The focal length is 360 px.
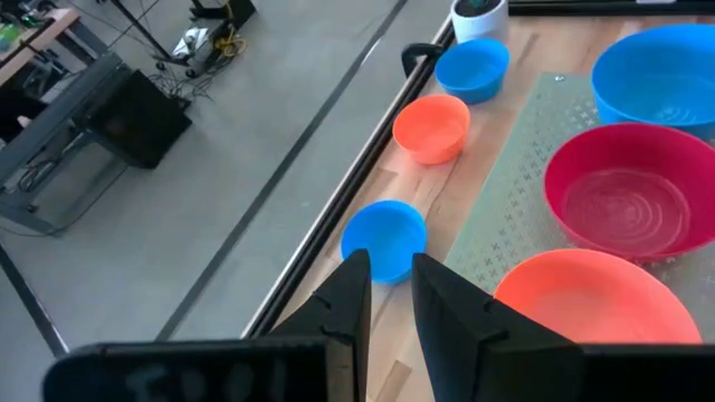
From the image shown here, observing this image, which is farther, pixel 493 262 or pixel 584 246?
pixel 493 262

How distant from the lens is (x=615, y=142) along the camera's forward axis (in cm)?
30.2

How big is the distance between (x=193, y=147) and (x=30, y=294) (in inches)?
54.49

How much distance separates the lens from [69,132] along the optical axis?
2.50 metres

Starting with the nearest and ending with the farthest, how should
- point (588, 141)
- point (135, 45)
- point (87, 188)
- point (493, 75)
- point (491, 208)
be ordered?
1. point (588, 141)
2. point (491, 208)
3. point (493, 75)
4. point (87, 188)
5. point (135, 45)

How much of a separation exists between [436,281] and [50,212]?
11.688 feet

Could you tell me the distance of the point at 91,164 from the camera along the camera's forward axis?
9.451 feet

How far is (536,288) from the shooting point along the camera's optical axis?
0.907 feet

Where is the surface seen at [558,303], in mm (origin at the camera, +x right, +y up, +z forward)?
(153, -76, 278)

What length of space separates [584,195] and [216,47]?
3.31 meters

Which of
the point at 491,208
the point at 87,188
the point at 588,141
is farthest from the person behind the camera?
the point at 87,188

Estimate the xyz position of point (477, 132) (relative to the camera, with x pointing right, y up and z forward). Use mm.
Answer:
(186, 114, 572)

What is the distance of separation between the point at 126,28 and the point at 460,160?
3442 millimetres

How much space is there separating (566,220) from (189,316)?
1.81 meters

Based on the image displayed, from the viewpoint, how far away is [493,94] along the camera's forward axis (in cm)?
59.4

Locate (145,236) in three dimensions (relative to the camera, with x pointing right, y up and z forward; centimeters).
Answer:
(-129.9, -19.2, 217.3)

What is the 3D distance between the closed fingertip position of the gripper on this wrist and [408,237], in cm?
41.0

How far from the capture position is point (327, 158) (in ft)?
6.36

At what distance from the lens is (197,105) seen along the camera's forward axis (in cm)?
275.6

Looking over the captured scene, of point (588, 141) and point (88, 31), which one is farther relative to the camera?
point (88, 31)

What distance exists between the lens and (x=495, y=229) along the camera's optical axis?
33.6 centimetres

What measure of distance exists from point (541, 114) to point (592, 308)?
0.21 meters

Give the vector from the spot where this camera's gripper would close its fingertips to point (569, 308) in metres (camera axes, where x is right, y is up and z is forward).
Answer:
(0.149, -0.061, 0.164)

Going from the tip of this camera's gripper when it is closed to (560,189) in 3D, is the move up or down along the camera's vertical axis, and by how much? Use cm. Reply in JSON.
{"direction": "up", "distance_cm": 3.2}

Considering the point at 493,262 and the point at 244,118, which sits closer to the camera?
the point at 493,262

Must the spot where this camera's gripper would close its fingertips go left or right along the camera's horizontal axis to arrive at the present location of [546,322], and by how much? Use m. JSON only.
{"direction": "right", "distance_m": 0.133}

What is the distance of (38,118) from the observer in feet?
7.48
